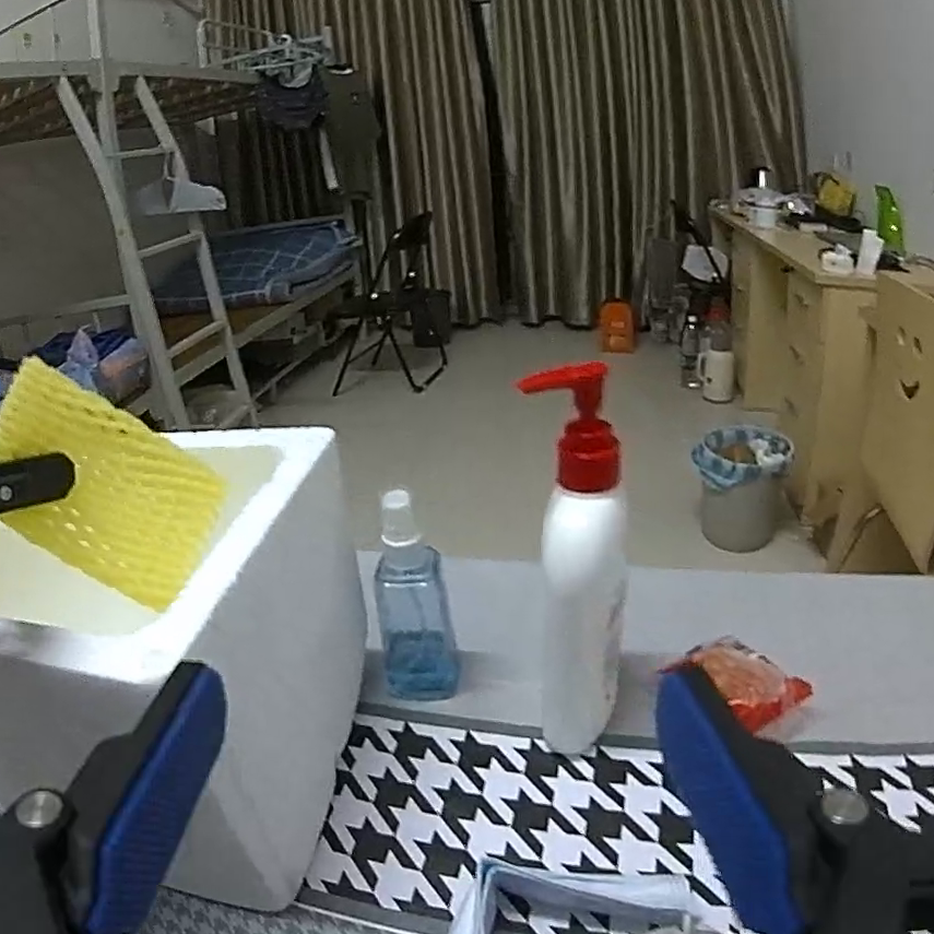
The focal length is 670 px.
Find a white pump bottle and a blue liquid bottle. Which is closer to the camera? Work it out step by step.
White pump bottle: pixel (581, 602), depth ≈ 28.0 cm
Blue liquid bottle: pixel (412, 613), depth ≈ 35.2 cm
Depths: 28.0 < 35.2
Closer to the camera: white pump bottle
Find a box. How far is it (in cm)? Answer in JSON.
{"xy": [243, 624], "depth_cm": 22.8}
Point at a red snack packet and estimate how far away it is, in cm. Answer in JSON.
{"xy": [751, 678], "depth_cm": 32.5}
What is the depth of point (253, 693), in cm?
23.5
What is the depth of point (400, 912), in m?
0.26
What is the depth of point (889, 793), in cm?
26.5
